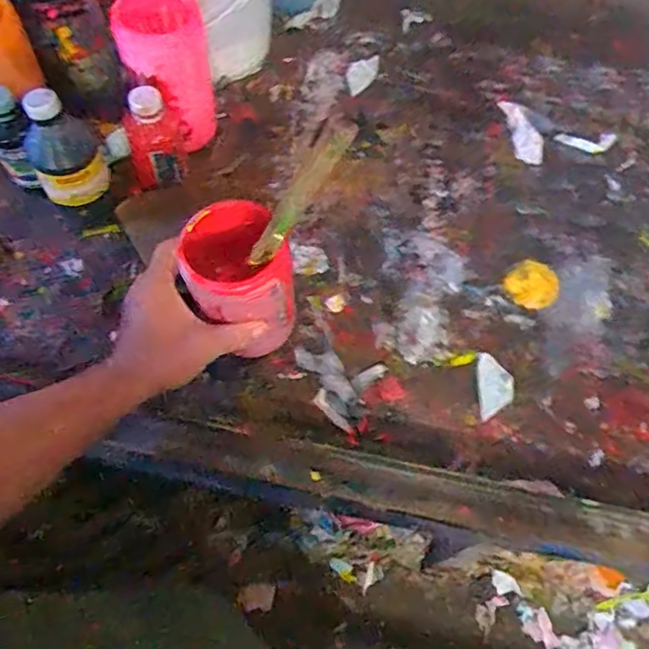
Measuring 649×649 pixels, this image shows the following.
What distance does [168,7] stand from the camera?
28.74 inches

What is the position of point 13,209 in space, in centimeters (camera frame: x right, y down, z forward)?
(-39.6, -14.6, 76.3)

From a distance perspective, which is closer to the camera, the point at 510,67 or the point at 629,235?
the point at 629,235

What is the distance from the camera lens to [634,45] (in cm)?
93.2

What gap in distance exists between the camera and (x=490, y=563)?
148.0 centimetres

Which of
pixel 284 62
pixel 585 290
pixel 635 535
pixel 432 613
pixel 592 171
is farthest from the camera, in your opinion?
pixel 432 613

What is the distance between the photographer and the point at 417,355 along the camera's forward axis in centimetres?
66.2

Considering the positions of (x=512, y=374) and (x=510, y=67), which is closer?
(x=512, y=374)

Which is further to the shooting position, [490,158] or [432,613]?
[432,613]

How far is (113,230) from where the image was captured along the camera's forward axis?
2.405 feet

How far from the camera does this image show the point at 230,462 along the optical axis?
61.2cm

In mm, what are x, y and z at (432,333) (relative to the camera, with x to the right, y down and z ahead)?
(122, 10, 675)

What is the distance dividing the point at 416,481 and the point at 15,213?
58.7cm

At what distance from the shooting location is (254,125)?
0.837 metres

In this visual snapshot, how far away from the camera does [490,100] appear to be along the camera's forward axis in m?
0.855

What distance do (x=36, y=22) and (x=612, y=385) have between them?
2.532ft

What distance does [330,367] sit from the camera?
644 millimetres

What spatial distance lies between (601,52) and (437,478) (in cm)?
73.0

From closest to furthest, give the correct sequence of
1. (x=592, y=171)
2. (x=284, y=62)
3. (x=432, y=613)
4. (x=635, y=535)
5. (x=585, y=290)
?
1. (x=635, y=535)
2. (x=585, y=290)
3. (x=592, y=171)
4. (x=284, y=62)
5. (x=432, y=613)

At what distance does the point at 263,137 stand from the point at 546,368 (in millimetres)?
478

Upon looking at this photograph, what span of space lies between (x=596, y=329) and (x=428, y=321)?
0.193m

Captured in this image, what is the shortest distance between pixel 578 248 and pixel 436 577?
3.437 feet

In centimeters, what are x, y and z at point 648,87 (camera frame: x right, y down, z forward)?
(48.3, -35.3, 89.4)
